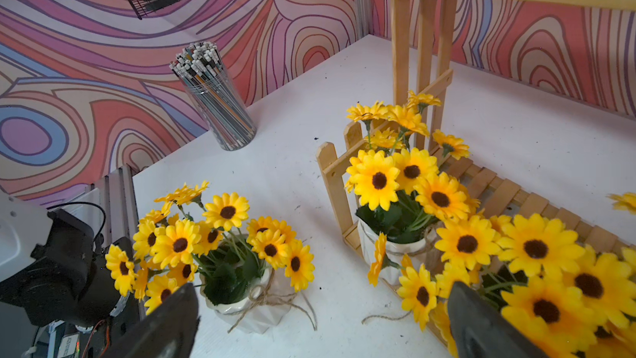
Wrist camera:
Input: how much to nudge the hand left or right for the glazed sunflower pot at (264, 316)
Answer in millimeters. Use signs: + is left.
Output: 68
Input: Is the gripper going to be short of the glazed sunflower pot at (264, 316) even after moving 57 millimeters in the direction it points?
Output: Yes
